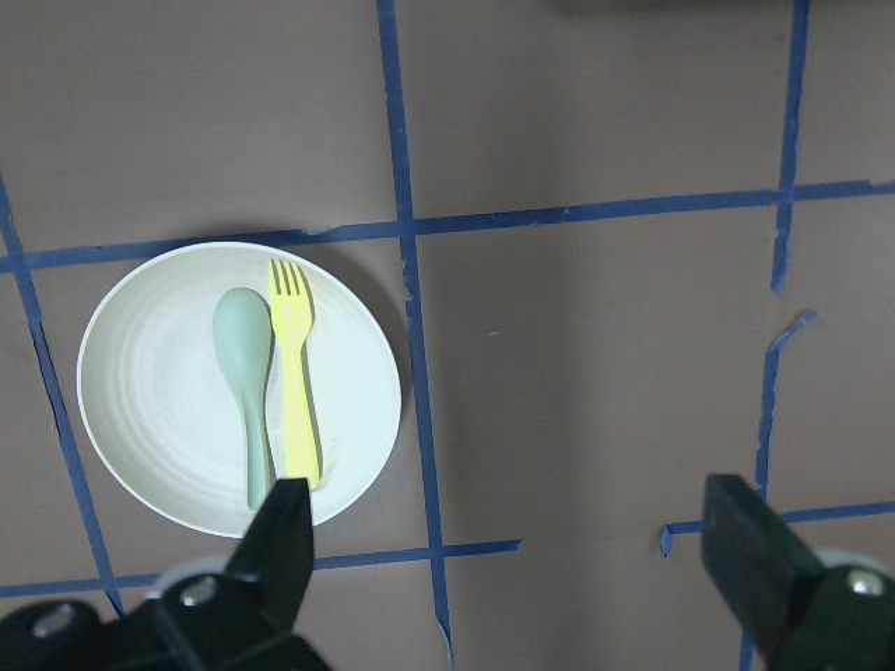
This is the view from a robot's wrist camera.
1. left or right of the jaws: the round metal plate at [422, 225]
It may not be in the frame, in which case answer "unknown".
unknown
